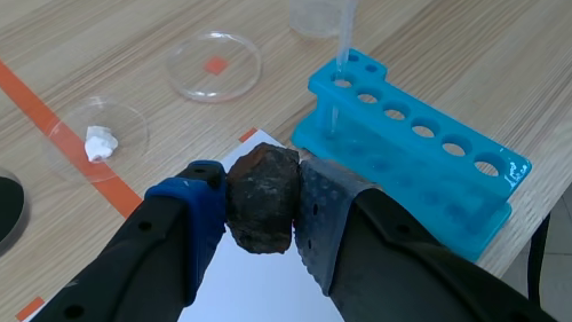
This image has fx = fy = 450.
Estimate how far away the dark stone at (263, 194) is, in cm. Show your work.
Real size ≈ 3.6 cm
Edge pixels: (263, 143), (263, 252)
Apparent size = 252 − 143 = 109 px
Distance = focal length × real size / apparent size = 450 × 3.6 / 109 = 14.9 cm
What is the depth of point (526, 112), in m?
0.383
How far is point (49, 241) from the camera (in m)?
0.337
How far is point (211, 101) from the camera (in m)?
0.409
